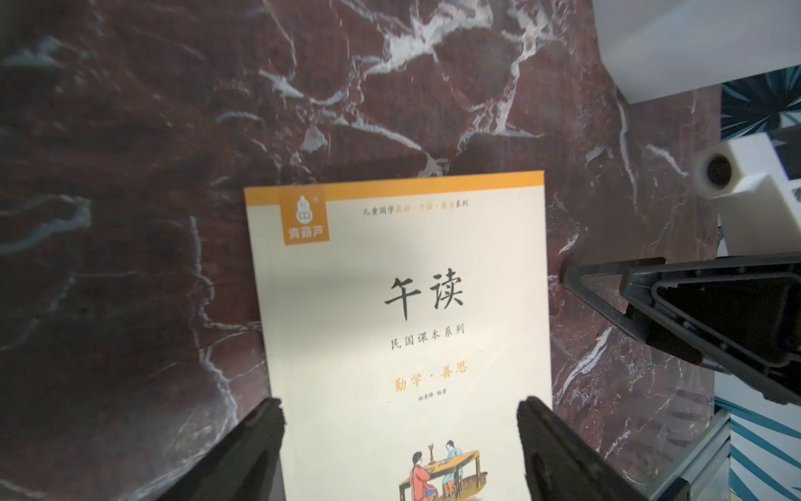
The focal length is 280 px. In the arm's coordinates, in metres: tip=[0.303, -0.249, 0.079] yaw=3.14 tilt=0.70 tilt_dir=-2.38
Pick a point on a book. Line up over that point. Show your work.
Book: pixel (401, 272)
Where the gripper would land: (340, 351)
Gap right in the picture ≈ 0.036 m
Gap up in the picture ≈ 0.037 m
Picture right, in the arm's axes = (cos(yaw), sin(yaw)) = (cos(3.14), sin(3.14)) = (-1.000, 0.002)
Picture up, in the arm's axes = (-sin(yaw), cos(yaw)) = (-0.002, -1.000)
Move = gap right × picture right + gap up × picture up = 0.036 × (-1.000, 0.002) + 0.037 × (-0.002, -1.000) = (-0.036, -0.037) m
Goal = tip + move = (0.303, -0.249) + (-0.036, -0.037) = (0.267, -0.286) m
Distance to move = √((-0.036)² + (-0.037)²) = 0.052 m
Lined up before the move (within 0.02 m)? 0.052 ≥ 0.02, so no
